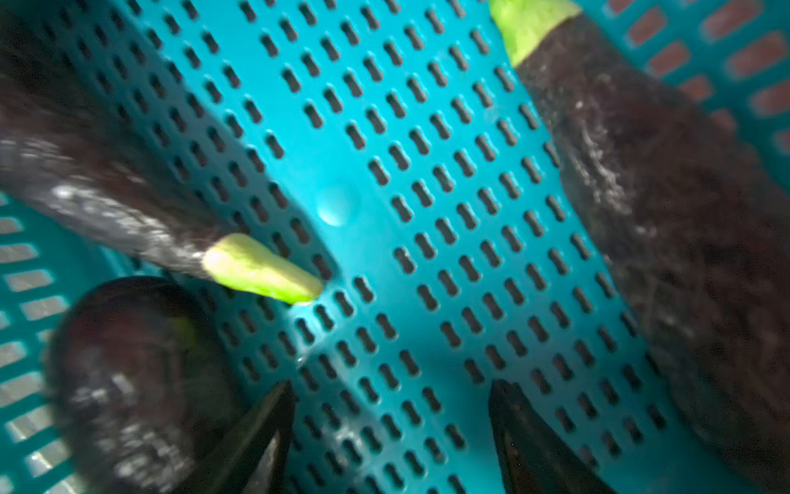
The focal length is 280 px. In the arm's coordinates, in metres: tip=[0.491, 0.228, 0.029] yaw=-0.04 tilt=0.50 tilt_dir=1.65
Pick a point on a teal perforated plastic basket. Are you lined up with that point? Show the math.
Teal perforated plastic basket: pixel (322, 112)
Spot straight below the gripper: (393, 388)
Gap right in the image ~ -0.027 m
Gap up in the image ~ 0.096 m
Image right, in the arm's axes = (cos(yaw), sin(yaw)) = (cos(-0.04), sin(-0.04)) = (0.999, -0.040)
Image up, in the arm's axes = (-sin(yaw), cos(yaw)) = (0.040, 0.999)
Move = gap right * image right + gap up * image up = -0.027 * (0.999, -0.040) + 0.096 * (0.040, 0.999) = (-0.023, 0.097) m
Goal = tip + move = (0.491, 0.228) + (-0.023, 0.097) = (0.468, 0.325) m
Distance to move = sqrt((-0.023)**2 + 0.097**2) = 0.100 m
Lined up (within 0.02 m)? 0.100 >= 0.02, so no
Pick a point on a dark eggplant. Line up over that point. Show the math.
Dark eggplant: pixel (149, 404)
Spot straight below the gripper: (393, 388)
Gap right in the image ~ -0.064 m
Gap up in the image ~ 0.008 m (measured parallel to the ground, though from here the point appears below the landing spot)
Image right, in the arm's axes = (cos(yaw), sin(yaw)) = (cos(-0.04), sin(-0.04)) = (0.999, -0.040)
Image up, in the arm's axes = (-sin(yaw), cos(yaw)) = (0.040, 0.999)
Move = gap right * image right + gap up * image up = -0.064 * (0.999, -0.040) + 0.008 * (0.040, 0.999) = (-0.064, 0.011) m
Goal = tip + move = (0.491, 0.228) + (-0.064, 0.011) = (0.427, 0.239) m
Distance to move = sqrt((-0.064)**2 + 0.011**2) = 0.065 m
Lined up already (within 0.02 m)? 0.065 >= 0.02, so no
